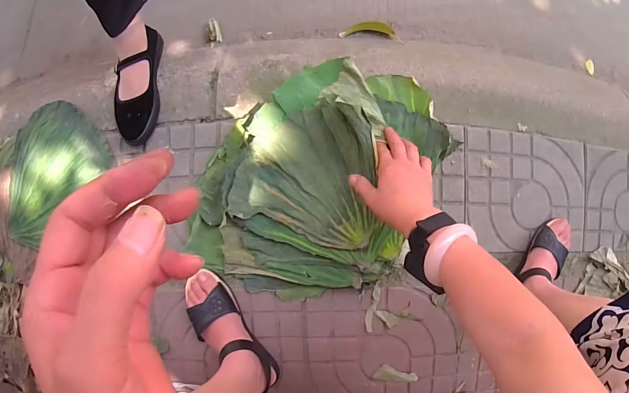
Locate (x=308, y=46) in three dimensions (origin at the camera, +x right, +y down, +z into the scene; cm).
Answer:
(-2.0, -29.9, 70.3)

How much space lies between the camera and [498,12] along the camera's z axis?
741mm

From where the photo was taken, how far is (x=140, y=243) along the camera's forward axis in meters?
0.122

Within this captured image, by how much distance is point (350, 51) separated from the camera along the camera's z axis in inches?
27.25

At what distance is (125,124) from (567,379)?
2.316ft

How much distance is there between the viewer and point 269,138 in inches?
22.72

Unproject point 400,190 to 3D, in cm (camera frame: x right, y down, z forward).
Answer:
(10.8, -0.9, 46.3)

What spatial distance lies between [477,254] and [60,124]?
30.99 inches

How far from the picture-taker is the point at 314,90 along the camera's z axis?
0.580m

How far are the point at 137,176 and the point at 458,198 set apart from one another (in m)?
0.606

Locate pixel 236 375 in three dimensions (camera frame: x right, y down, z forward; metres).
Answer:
(-0.114, 0.241, 0.466)

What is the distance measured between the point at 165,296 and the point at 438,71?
666mm

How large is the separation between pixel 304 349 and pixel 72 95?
2.307 feet

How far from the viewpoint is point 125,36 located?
0.536 metres

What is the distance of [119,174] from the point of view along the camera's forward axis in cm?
14.3

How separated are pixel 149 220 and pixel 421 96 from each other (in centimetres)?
50.6

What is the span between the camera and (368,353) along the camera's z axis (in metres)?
0.647

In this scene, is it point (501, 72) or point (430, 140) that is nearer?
point (430, 140)

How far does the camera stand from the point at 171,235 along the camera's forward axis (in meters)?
0.649

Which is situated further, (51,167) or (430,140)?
(51,167)
